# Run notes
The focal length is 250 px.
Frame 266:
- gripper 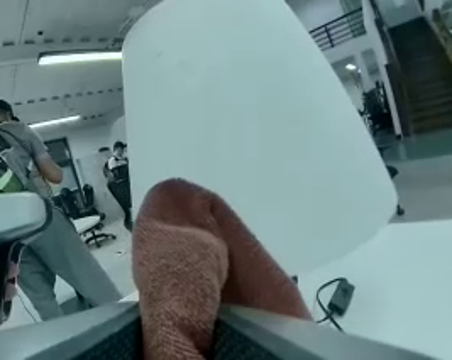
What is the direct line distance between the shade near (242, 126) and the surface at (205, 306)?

Roughly 84mm

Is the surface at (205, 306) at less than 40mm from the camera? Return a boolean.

False

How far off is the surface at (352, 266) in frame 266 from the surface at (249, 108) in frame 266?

Roughly 452mm

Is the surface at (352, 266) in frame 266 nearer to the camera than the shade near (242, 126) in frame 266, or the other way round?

The shade near (242, 126) in frame 266

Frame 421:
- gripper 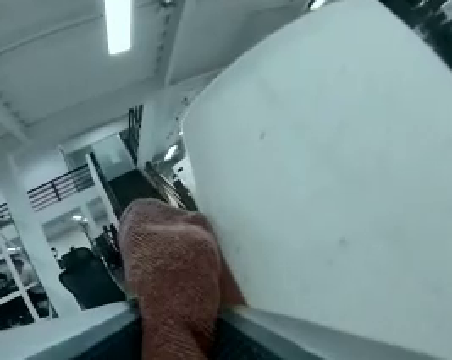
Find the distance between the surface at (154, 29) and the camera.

Roughly 2427mm

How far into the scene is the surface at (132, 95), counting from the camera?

Roughly 3169mm

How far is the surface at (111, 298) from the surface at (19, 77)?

Roughly 2328mm

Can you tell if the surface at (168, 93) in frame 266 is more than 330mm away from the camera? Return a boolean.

False

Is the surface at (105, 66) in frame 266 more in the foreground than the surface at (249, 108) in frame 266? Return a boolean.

False

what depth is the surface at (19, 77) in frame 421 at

Roughly 1849mm

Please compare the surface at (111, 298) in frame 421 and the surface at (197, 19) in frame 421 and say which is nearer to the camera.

The surface at (111, 298) in frame 421

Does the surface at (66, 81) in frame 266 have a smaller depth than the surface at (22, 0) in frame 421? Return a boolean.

False

